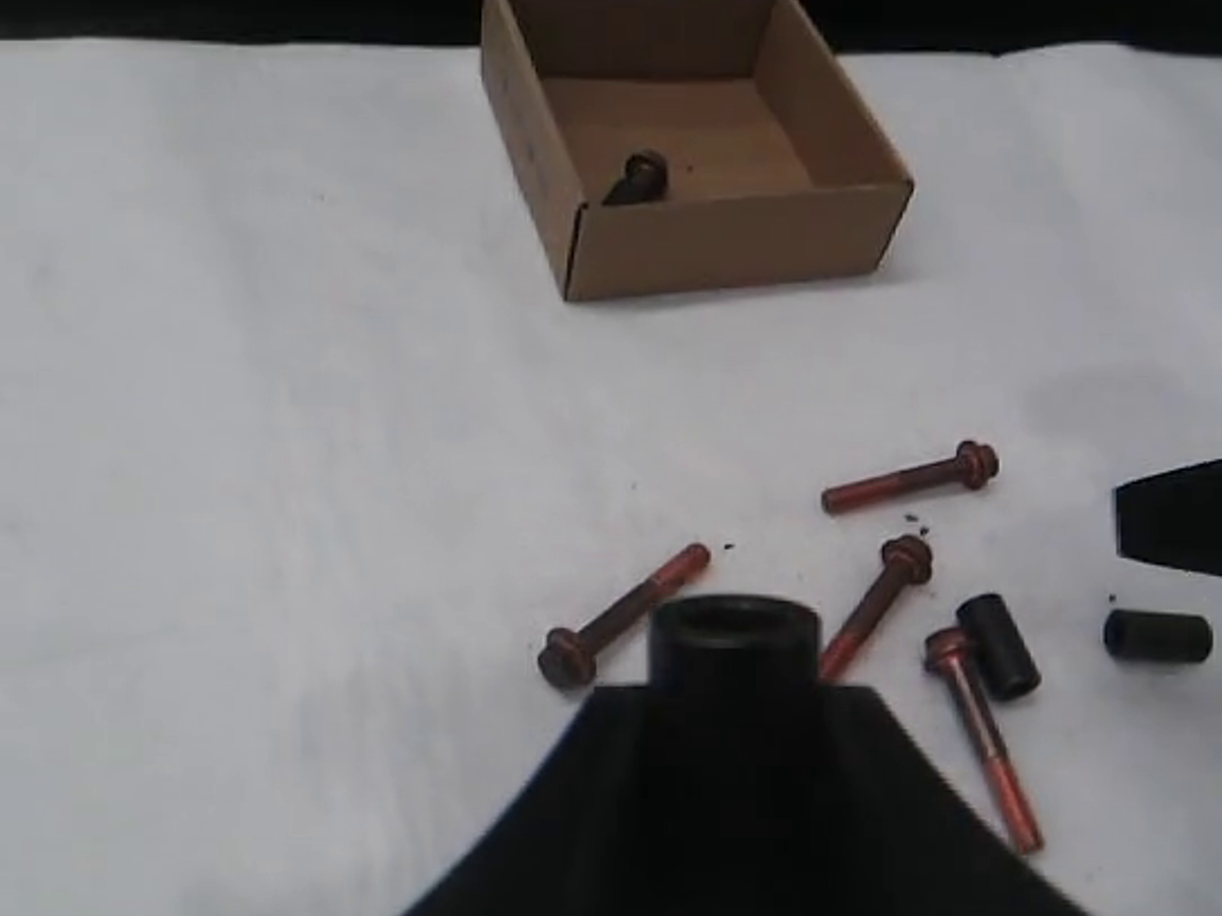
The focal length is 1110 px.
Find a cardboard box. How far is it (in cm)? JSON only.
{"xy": [757, 196], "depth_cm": 43.9}
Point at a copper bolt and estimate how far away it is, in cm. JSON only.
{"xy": [568, 658], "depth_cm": 33.6}
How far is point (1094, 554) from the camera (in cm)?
43.1
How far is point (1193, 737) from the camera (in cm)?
39.0
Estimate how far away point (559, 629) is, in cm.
34.1
